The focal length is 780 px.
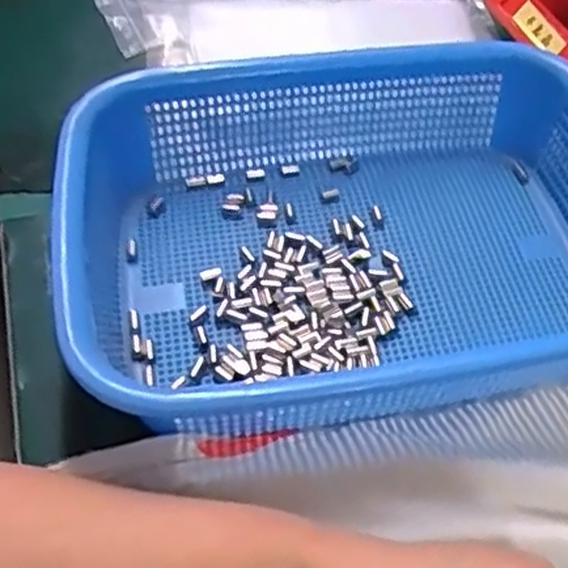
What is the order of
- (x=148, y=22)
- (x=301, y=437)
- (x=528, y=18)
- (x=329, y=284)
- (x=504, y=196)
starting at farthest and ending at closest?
(x=148, y=22) > (x=528, y=18) > (x=504, y=196) > (x=329, y=284) > (x=301, y=437)

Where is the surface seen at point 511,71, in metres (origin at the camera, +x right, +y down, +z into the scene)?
(0.132, -0.124, 0.437)

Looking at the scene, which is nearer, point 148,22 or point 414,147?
point 414,147

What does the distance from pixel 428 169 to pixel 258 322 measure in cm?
15.7

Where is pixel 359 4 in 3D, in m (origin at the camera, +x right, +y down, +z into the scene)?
(0.056, -0.211, 0.574)

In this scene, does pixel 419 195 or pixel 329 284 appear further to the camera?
pixel 419 195

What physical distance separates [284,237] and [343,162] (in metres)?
0.071

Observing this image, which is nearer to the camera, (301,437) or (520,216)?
(301,437)

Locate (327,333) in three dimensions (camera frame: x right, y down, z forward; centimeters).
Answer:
(2.2, 2.4, 39.3)

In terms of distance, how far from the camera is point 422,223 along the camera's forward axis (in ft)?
1.475

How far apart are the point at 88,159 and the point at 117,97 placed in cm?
3.5

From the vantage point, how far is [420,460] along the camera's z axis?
0.338 metres

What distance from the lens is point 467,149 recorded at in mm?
475

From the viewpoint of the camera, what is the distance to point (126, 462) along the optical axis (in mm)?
341

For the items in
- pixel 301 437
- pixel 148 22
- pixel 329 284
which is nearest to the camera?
pixel 301 437

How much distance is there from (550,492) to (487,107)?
23.2 cm

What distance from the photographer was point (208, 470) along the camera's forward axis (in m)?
0.342

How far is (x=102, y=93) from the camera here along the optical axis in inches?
15.87

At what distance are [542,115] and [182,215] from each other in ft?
0.716

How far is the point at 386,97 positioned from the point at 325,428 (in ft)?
0.646

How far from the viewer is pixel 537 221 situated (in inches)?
17.44

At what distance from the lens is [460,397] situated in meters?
0.377

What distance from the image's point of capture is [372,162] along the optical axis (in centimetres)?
47.3
